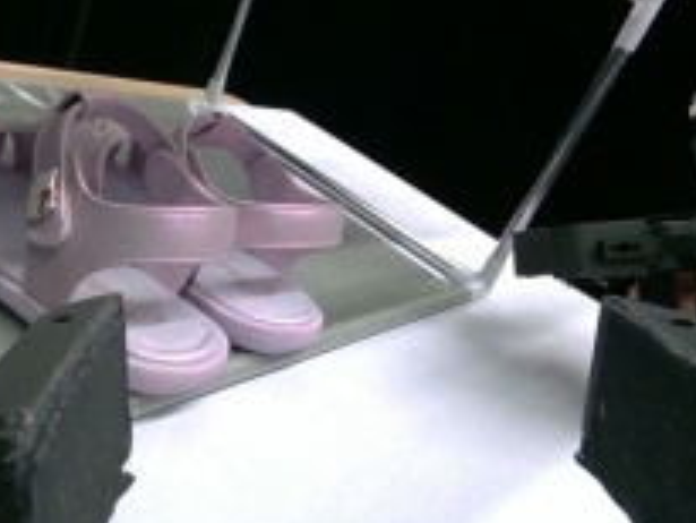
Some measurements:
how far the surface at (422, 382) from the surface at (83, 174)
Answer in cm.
18.2
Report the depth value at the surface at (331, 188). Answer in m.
0.526
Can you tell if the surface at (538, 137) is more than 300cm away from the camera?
No
